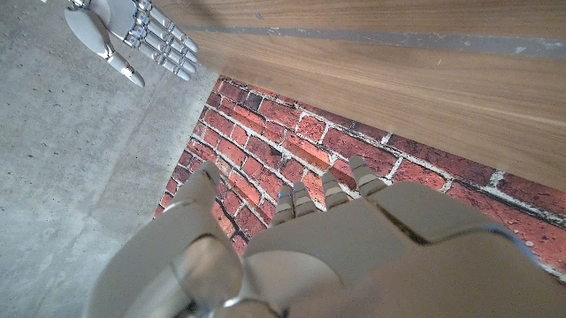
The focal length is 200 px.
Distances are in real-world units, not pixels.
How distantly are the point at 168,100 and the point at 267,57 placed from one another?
1.963 feet

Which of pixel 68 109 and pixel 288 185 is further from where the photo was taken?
pixel 68 109

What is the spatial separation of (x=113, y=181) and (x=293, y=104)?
0.809 m

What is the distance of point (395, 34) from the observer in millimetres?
229

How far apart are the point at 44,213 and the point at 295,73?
102.0 centimetres

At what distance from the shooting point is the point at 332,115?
0.553m

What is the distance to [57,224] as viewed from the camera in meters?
0.768

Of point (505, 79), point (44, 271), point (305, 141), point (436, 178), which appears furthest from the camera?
point (44, 271)

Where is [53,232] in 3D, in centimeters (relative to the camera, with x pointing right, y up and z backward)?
(-87.9, -24.7, -76.9)

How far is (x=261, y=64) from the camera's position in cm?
52.8

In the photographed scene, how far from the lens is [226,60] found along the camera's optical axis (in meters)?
0.665

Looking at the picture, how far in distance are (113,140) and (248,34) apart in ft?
2.365

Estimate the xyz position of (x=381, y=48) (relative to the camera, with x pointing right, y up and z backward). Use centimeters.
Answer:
(13.5, 13.9, -25.7)

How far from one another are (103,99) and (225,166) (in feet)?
1.636

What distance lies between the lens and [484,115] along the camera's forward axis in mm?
261

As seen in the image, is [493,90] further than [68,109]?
No

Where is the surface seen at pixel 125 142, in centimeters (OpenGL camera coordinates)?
(-63.5, 8.1, -81.4)

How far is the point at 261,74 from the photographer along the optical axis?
0.597m

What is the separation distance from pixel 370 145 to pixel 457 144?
0.165 meters

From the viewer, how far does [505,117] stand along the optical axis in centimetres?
24.5

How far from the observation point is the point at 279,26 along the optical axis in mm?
338

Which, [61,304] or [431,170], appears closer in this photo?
[431,170]

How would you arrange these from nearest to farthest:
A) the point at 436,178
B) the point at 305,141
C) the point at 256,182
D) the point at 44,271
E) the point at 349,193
the point at 436,178 → the point at 349,193 → the point at 305,141 → the point at 256,182 → the point at 44,271
